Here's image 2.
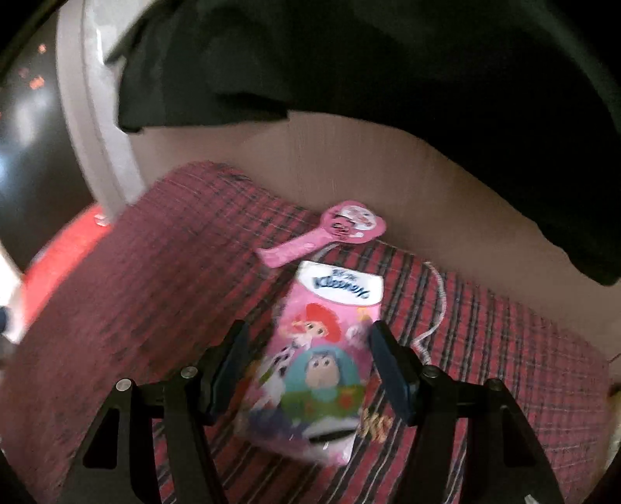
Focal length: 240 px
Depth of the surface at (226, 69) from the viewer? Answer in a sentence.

I'd estimate 5.4 inches.

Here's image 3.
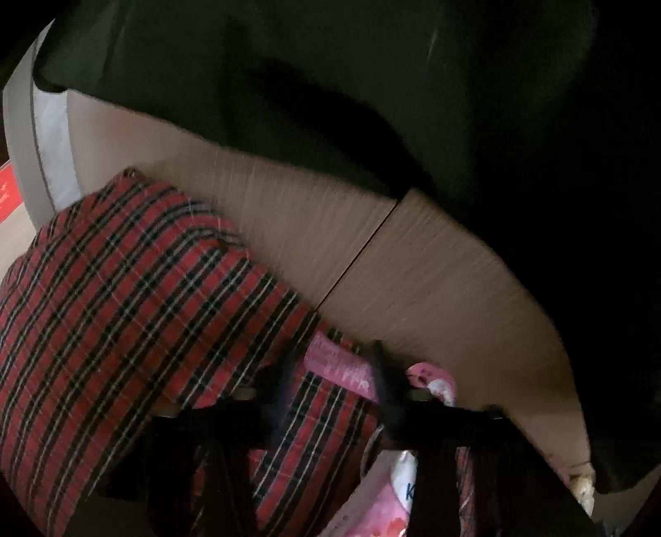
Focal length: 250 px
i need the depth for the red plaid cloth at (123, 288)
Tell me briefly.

3.6 inches or so.

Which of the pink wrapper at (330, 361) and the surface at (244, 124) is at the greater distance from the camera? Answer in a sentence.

The pink wrapper at (330, 361) sits farther back.

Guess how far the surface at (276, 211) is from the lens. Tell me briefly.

4.3 inches from the camera.

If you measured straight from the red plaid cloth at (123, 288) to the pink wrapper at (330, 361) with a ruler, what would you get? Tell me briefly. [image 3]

Around 4.3 inches, point to point.

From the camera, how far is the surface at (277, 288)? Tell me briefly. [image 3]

About 5.5 inches from the camera.

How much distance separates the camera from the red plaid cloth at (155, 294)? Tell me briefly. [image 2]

Around 6.2 inches.

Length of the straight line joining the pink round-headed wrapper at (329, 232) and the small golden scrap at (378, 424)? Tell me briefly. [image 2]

~5.2 inches

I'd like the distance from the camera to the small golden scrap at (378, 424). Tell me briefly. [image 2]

Roughly 3.9 inches.

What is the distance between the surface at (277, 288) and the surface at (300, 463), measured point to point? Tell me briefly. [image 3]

About 3.8 inches apart.

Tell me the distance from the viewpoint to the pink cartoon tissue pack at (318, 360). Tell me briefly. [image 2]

Around 4.2 inches.

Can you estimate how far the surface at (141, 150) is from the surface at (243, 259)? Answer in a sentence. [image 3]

The distance is about 4.5 inches.

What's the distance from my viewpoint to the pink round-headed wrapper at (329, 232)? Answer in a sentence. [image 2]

The pink round-headed wrapper at (329, 232) sits about 6.9 inches away.

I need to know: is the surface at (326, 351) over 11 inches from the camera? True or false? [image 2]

false

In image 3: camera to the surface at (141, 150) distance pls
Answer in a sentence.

I'd say 4.8 inches.

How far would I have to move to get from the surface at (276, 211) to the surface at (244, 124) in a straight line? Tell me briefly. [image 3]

Estimated: 2.0 inches.

